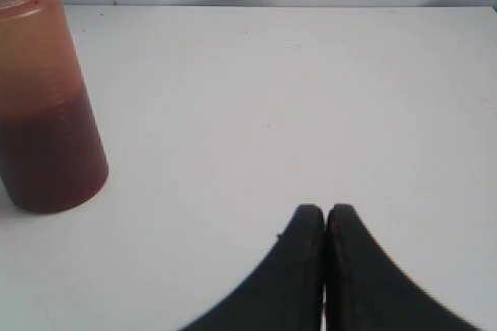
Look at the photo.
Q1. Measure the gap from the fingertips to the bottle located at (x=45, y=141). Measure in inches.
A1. 11

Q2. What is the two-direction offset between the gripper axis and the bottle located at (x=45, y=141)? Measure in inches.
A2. left 7 / down 2

